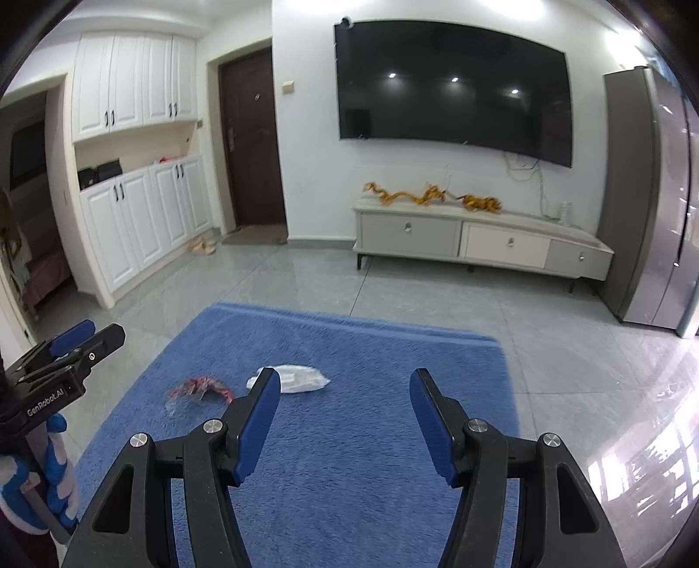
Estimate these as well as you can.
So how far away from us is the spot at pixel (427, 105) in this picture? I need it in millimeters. The depth is 1214 millimeters.
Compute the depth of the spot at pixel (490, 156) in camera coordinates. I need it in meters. I'd say 1.319 meters.
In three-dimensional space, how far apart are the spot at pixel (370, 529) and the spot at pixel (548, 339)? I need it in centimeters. 129.8 centimeters
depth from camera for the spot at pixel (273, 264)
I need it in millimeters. Close to 1857 millimeters.
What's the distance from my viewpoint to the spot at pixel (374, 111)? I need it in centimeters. It's roughly 131.1 centimeters from the lens.
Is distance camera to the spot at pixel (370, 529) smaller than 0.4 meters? yes
